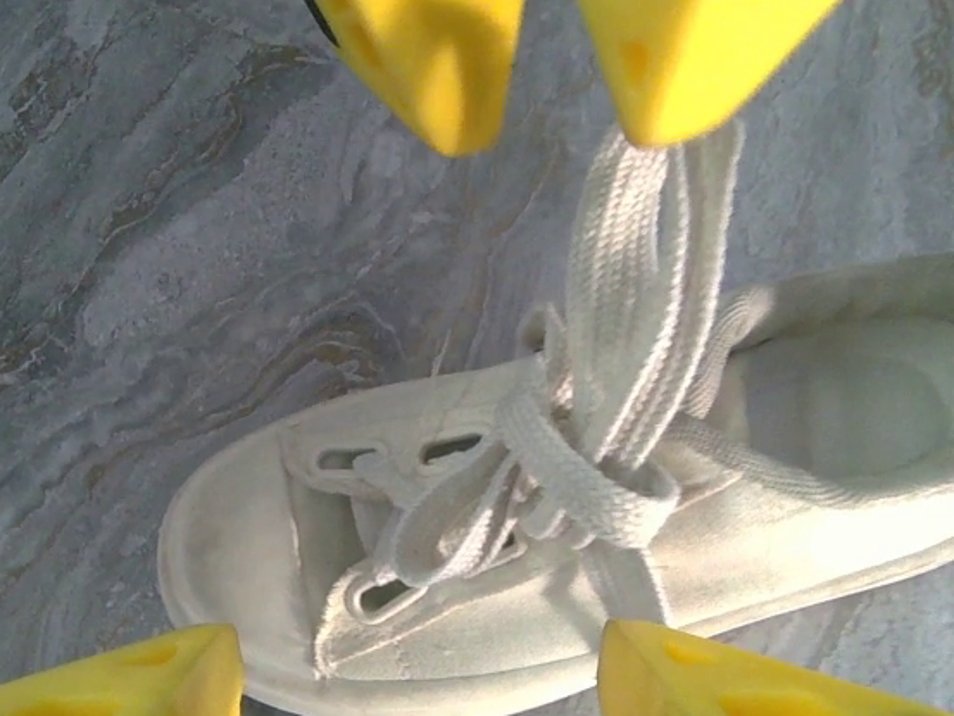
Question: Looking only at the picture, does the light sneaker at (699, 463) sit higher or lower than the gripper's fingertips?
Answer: higher

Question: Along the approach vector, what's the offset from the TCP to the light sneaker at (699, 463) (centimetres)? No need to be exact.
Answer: 5

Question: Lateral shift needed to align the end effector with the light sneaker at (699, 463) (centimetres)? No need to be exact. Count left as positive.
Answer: -6

